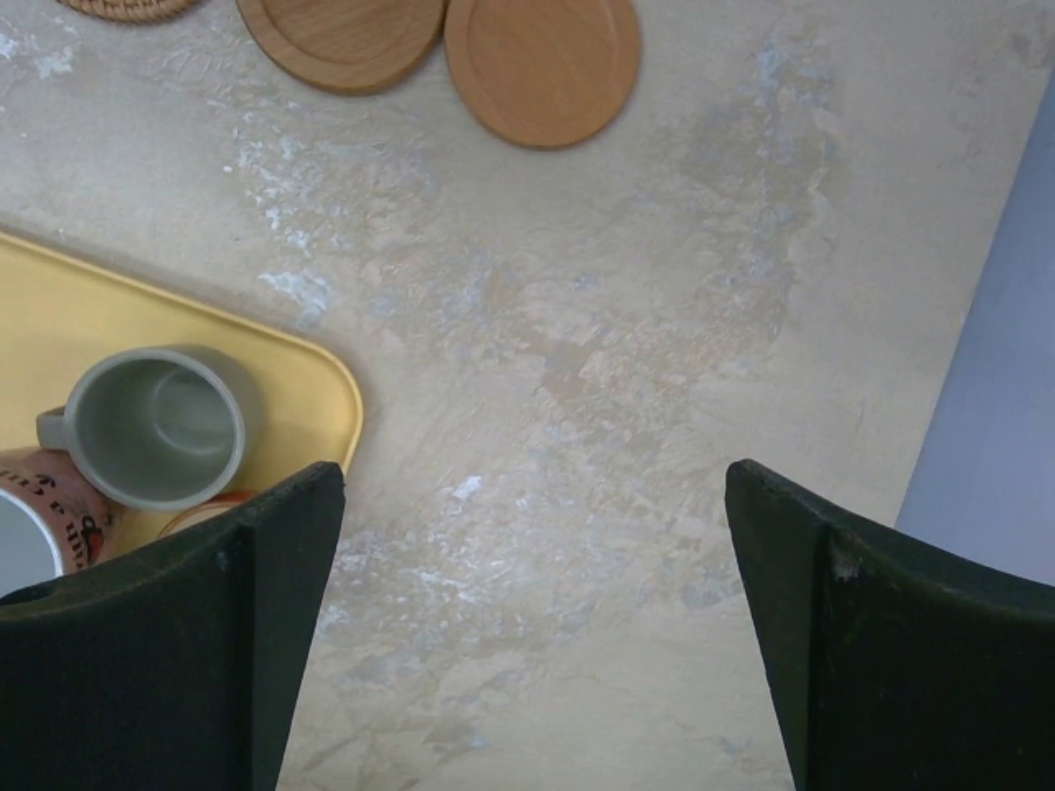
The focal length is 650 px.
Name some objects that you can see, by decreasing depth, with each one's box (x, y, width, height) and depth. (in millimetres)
- round wooden coaster: [445, 0, 196, 148], 296 mm
- gray mug: [36, 344, 228, 167], 295 mm
- yellow tray: [0, 232, 363, 320], 288 mm
- round wooden coaster: [237, 0, 208, 94], 282 mm

